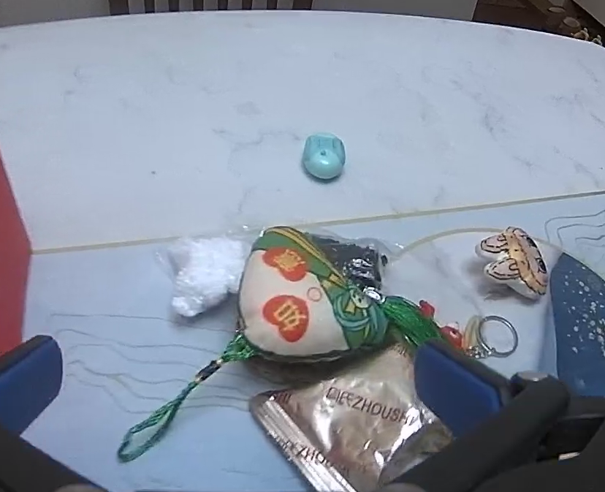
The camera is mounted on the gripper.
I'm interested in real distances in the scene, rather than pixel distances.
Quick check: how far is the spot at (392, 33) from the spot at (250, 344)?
42.7 centimeters.
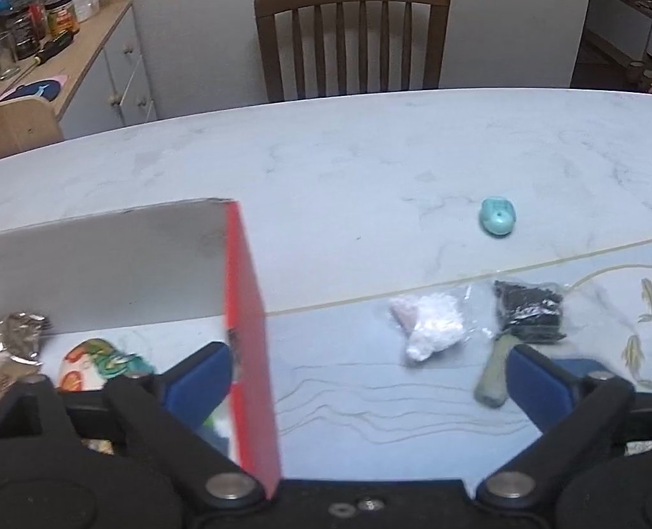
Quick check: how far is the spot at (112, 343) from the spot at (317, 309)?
16.1 centimeters.
